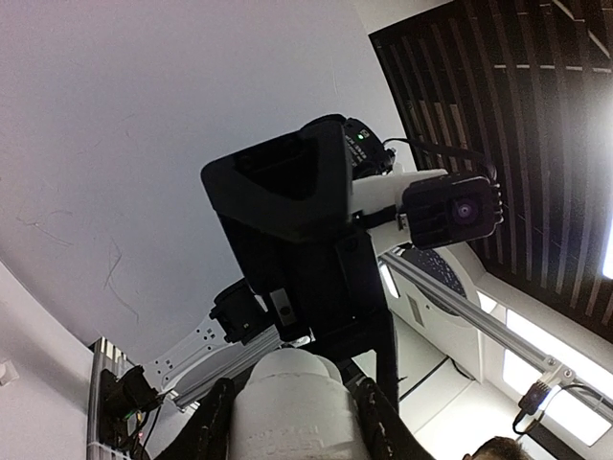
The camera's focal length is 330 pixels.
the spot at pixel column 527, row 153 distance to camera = 160.9 cm
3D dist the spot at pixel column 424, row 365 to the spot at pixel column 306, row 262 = 562.3 cm
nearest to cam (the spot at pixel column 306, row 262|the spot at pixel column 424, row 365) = The spot at pixel column 306, row 262
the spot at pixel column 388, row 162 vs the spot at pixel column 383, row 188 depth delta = 5.6 cm
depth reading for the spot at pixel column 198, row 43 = 54.8 cm
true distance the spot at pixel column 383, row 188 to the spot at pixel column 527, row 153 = 199.2 cm
